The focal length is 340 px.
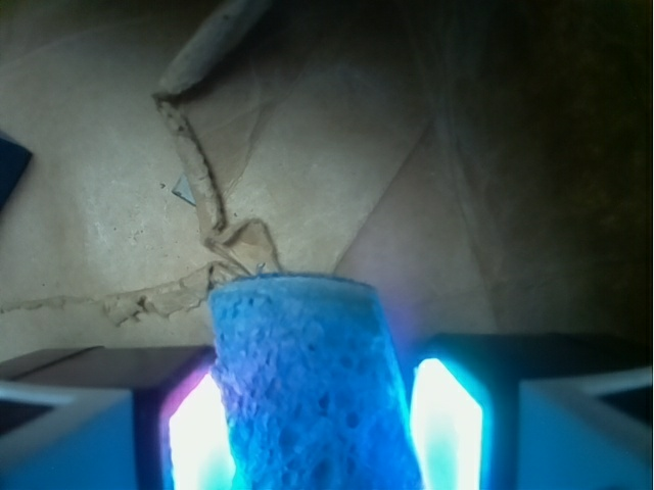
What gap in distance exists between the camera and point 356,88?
7.3cm

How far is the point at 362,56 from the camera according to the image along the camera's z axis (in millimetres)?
73

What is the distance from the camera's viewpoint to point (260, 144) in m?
0.072

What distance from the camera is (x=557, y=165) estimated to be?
0.065 metres

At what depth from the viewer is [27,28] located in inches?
2.96

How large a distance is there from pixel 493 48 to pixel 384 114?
2.6cm

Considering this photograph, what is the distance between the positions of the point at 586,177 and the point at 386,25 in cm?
5.3

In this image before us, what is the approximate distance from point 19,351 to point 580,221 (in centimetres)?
12.2

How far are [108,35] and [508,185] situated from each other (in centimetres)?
9.7

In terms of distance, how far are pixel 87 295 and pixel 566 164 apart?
10.3 centimetres

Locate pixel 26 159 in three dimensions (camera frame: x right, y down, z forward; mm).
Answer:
(-66, -21, 72)

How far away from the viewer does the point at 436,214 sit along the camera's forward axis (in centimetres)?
7.1

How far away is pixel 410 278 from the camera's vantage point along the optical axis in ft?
0.233

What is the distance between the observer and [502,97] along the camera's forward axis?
0.220 feet

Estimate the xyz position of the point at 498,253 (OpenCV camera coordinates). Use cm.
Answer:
(3.9, 0.1, 6.8)

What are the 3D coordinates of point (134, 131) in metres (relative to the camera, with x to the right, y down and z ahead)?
(-0.040, -0.027, 0.074)

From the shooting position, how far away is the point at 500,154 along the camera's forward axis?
0.222 ft

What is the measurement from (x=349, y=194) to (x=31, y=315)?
7.5 cm
